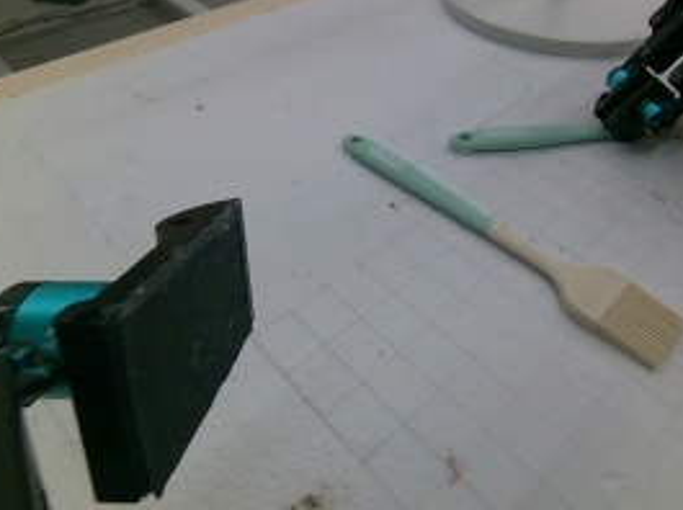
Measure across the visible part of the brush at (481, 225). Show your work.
Real span ≈ 19.9 cm
Edges: (344, 140), (672, 344)
Span in the image = √((672 - 344)² + (344 - 140)²) = 386 px
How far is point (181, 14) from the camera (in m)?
1.713
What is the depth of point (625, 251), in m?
0.276
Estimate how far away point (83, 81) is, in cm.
37.6
